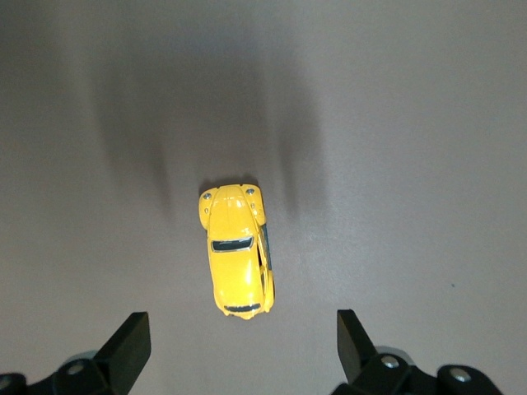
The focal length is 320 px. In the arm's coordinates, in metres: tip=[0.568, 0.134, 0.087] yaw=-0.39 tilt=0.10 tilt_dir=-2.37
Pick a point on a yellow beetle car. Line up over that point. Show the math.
Yellow beetle car: pixel (235, 254)
Spot straight below the gripper: (251, 276)
Offset right in the image ≈ -0.009 m
Offset up in the image ≈ 0.015 m
Image right, in the arm's axes = (cos(yaw), sin(yaw)) = (cos(-0.39), sin(-0.39)) = (0.925, -0.380)
Image up, in the arm's axes = (-sin(yaw), cos(yaw)) = (0.380, 0.925)
Move = offset right × image right + offset up × image up = -0.009 × (0.925, -0.380) + 0.015 × (0.380, 0.925) = (-0.003, 0.017) m
Target = tip + move = (0.568, 0.134) + (-0.003, 0.017) = (0.565, 0.151) m
Length of the move = √((-0.003)² + 0.017²) = 0.017 m
Lined up before moving (within 0.02 m)? 0.017 < 0.02, so yes
